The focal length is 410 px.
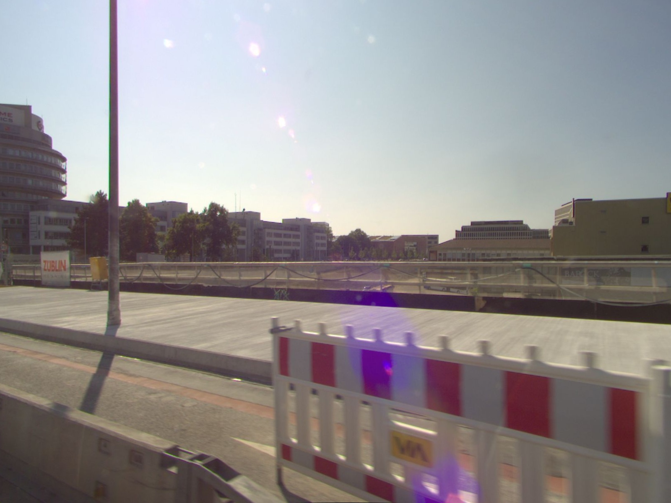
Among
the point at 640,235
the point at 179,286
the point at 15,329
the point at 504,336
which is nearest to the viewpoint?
the point at 504,336

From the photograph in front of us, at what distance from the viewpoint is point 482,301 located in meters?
9.79

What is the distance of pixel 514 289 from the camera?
939 centimetres

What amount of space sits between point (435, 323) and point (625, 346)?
309 cm

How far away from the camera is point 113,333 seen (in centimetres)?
777

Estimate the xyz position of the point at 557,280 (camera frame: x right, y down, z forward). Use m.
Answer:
(4.85, 0.61, 8.89)

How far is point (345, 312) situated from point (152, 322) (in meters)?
4.19

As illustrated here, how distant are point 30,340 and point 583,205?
8846cm

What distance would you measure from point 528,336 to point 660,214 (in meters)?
86.1

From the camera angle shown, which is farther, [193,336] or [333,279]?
[333,279]

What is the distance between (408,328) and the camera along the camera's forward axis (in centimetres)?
756

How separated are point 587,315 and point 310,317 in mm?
5906

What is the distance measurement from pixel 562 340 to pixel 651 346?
3.75 ft

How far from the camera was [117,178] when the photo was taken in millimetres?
8839

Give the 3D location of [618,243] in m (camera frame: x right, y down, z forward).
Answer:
(52.60, -1.38, 75.36)

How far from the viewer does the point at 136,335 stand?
7487 millimetres

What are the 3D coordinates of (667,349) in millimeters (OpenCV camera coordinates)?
(4670, 1328, 5653)

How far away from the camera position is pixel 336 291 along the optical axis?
12080 mm

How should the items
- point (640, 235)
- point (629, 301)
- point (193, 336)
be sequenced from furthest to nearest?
1. point (640, 235)
2. point (629, 301)
3. point (193, 336)

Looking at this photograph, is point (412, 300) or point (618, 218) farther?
point (618, 218)

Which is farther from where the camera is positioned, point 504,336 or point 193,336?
point 193,336

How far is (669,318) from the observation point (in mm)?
7821

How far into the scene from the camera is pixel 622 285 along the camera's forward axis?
8.24 meters
